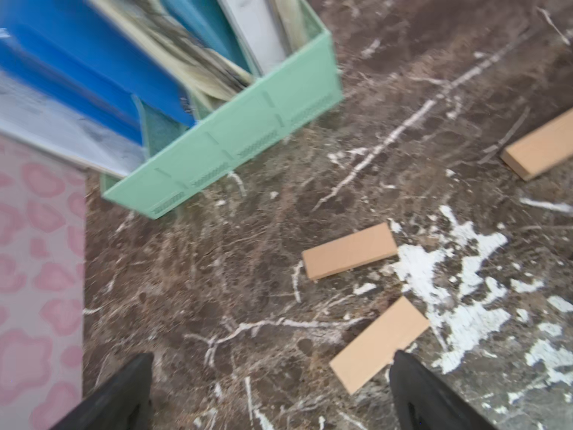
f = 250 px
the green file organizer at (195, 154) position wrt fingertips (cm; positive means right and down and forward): -9.6, -1.8, +25.9
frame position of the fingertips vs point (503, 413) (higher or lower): higher
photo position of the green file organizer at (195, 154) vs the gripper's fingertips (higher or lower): higher
